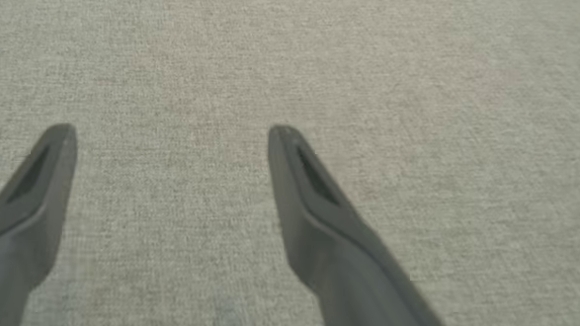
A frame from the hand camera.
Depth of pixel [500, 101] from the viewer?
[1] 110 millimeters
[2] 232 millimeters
[2] 232 millimeters
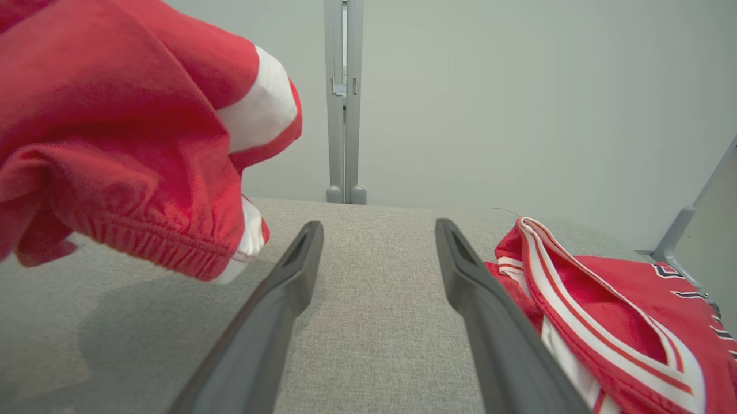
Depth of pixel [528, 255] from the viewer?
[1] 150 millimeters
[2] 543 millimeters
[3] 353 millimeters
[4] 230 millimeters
[4] 230 millimeters
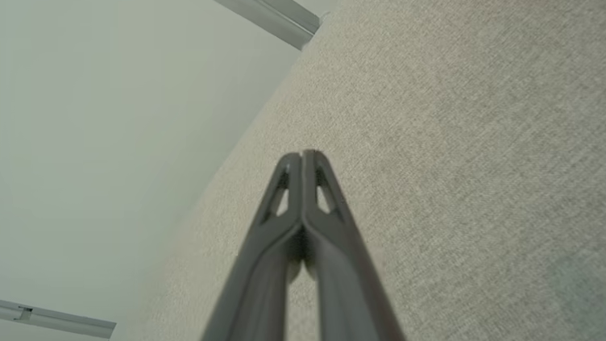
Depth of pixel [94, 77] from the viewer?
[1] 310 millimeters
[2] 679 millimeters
[2] 679 millimeters
